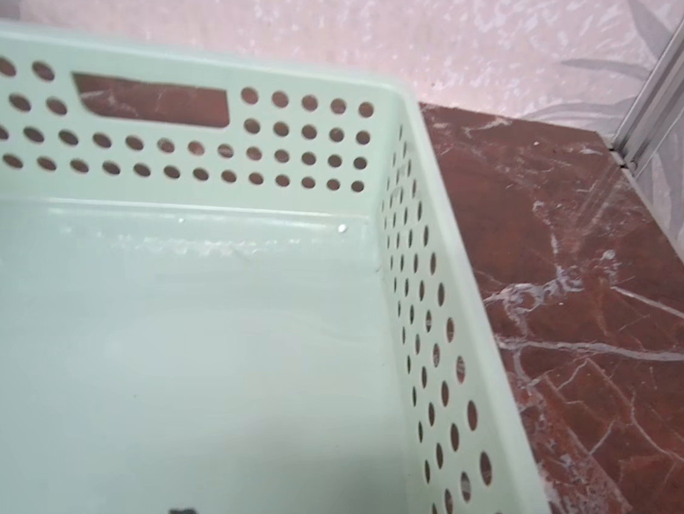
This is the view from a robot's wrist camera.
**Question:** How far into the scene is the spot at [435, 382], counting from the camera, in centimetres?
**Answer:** approx. 14.3 centimetres

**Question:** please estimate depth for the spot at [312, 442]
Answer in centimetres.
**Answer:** approx. 16.9 centimetres

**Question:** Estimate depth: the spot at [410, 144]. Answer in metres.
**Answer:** approx. 0.193 metres

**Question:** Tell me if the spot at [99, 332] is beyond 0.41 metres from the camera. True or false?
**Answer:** false

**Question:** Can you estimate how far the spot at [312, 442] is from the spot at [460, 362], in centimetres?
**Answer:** approx. 7.7 centimetres

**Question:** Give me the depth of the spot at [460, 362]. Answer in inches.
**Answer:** approx. 5.0 inches

